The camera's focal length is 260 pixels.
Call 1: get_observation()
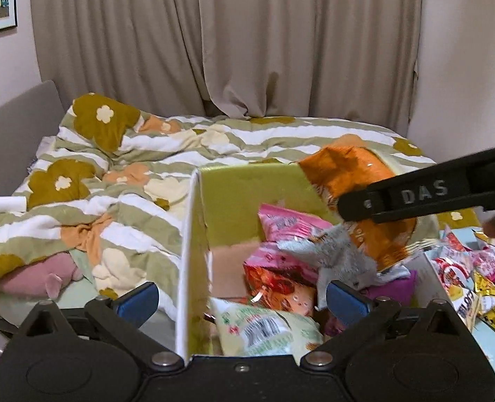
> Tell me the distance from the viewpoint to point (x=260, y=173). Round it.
0.35m
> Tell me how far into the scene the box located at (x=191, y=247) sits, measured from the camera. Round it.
0.23m
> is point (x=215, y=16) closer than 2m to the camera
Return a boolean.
true
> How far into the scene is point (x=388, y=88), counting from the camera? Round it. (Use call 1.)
1.27m
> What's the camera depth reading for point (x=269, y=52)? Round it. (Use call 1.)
1.11m
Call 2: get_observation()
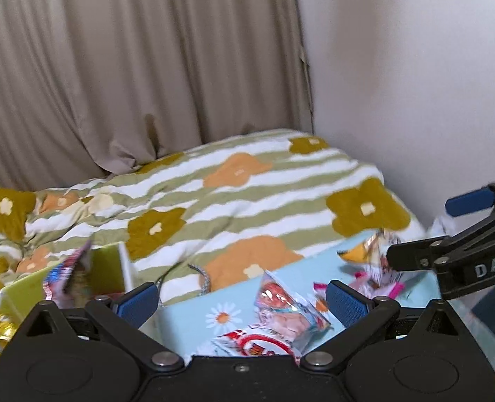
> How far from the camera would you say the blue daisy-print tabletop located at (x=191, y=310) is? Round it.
0.35m
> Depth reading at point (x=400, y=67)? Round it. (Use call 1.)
1.18m
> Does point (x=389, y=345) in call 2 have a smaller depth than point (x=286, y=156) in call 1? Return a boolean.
true
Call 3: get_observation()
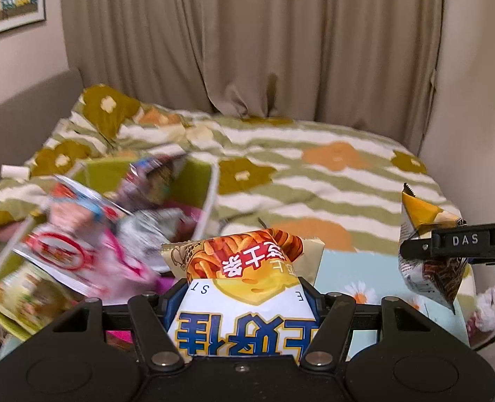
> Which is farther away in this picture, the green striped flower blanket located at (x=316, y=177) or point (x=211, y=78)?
point (x=211, y=78)
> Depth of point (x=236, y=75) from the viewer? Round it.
1.23m
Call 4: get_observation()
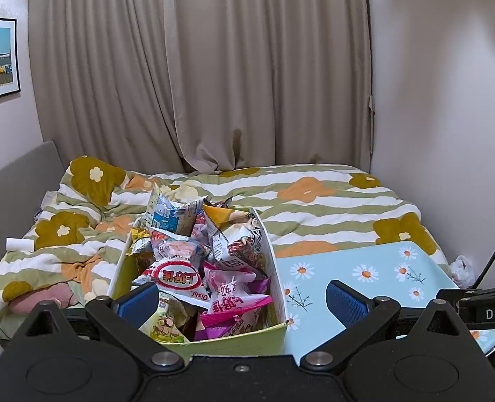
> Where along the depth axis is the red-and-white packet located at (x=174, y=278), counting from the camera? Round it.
0.33m
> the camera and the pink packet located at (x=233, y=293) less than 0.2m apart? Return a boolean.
false
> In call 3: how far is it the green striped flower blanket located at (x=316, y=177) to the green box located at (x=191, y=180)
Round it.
0.58m
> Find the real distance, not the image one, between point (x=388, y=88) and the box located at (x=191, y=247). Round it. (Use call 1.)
1.54m
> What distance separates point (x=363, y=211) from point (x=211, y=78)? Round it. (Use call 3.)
0.94m
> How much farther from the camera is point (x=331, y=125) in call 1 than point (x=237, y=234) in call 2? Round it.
0.40m
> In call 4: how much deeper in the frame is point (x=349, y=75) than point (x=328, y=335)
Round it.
1.00m
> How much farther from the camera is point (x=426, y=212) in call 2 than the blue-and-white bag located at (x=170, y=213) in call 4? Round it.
0.41m
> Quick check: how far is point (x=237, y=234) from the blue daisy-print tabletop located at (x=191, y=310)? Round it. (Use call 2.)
0.41m
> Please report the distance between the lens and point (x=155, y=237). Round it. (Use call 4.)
0.37m
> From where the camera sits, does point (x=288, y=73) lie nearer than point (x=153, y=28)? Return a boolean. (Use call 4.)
false
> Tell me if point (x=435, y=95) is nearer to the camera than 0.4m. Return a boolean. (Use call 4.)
false
